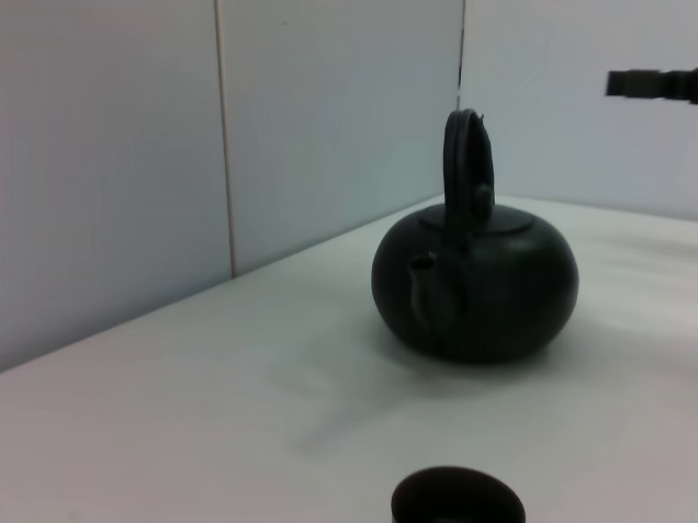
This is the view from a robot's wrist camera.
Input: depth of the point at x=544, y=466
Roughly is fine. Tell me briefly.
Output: About 33 centimetres from the camera.
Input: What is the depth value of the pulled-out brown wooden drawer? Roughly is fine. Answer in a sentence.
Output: I'd need a view that shows the pulled-out brown wooden drawer, and this one doesn't.
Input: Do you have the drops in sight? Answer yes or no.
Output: No
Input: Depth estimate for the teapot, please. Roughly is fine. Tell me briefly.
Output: I'd say 39 centimetres.
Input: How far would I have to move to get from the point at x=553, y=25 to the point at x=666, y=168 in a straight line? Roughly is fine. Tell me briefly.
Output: Estimated: 20 centimetres.
